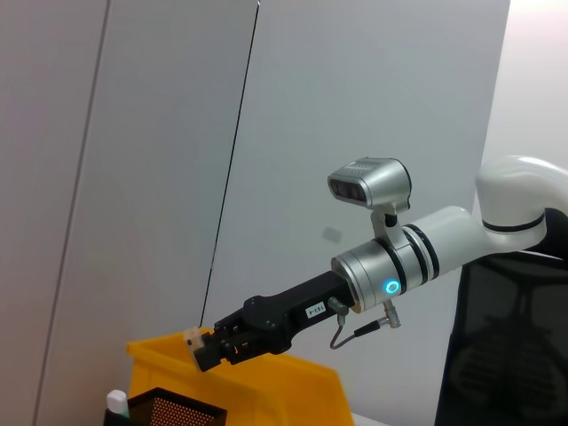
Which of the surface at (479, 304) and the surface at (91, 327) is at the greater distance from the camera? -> The surface at (479, 304)
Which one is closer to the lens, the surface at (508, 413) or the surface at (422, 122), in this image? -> The surface at (422, 122)
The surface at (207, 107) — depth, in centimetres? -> 78.8 centimetres
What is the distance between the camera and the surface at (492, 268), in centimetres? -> 209.4 centimetres
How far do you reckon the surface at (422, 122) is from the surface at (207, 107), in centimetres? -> 32.7 centimetres
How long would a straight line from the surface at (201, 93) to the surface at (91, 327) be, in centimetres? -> 35.0 centimetres
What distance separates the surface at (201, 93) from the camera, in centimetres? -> 76.0 centimetres
